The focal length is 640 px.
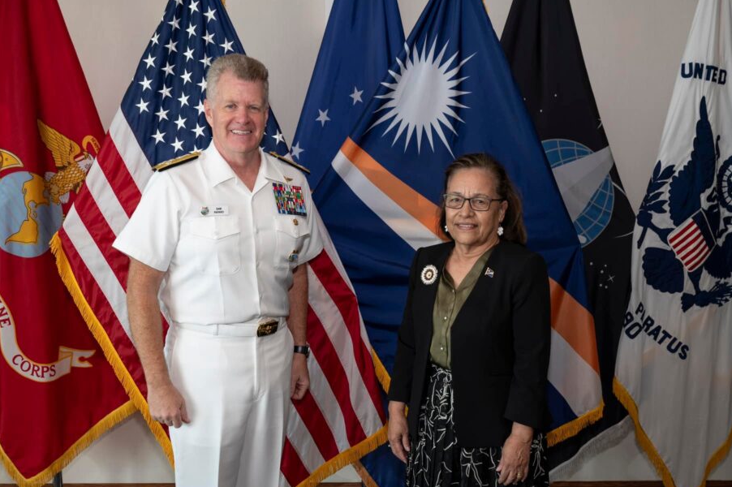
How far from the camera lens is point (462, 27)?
238cm

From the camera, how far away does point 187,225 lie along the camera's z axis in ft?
5.49

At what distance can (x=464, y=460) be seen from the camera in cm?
161

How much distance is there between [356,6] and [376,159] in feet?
2.20

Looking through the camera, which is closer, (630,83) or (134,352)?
(134,352)

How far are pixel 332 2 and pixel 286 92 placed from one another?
1.44ft

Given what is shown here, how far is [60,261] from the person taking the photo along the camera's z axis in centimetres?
218

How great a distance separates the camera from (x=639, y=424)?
2.50 m

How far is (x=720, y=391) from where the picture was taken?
8.31ft

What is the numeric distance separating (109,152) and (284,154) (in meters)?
0.61

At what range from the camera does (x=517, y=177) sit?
7.68ft

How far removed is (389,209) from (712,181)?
1252 mm

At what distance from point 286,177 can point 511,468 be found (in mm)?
1009

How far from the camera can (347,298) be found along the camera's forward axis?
7.62 ft

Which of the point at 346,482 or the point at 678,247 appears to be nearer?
the point at 678,247

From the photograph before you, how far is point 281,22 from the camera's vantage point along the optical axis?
9.37ft

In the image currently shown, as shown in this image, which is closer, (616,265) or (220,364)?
(220,364)

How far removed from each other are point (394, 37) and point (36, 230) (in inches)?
60.9

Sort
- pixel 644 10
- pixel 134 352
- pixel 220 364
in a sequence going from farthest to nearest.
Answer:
pixel 644 10
pixel 134 352
pixel 220 364

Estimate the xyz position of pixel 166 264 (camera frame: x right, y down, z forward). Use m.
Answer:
(-0.52, 0.05, 1.67)

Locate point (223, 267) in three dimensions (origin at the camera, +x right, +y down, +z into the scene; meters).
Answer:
(-0.37, 0.06, 1.69)

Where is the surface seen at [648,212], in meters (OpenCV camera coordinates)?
(1.09, -0.12, 2.50)

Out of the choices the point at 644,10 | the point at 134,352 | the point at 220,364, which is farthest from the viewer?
the point at 644,10
